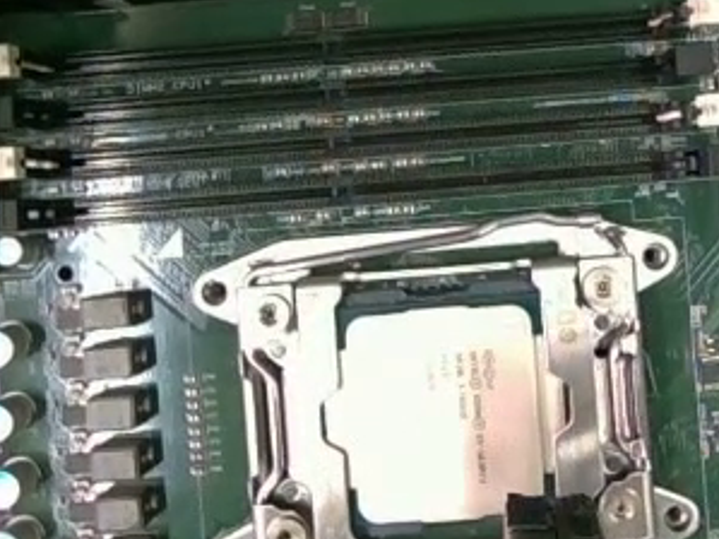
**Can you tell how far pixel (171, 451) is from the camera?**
21.5 cm

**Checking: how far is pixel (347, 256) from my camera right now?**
20.2 cm

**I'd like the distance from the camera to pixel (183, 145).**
20.7 cm

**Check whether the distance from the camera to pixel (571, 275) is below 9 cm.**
no

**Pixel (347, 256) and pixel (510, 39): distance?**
5.7 cm

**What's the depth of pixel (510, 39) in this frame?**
19.5 cm

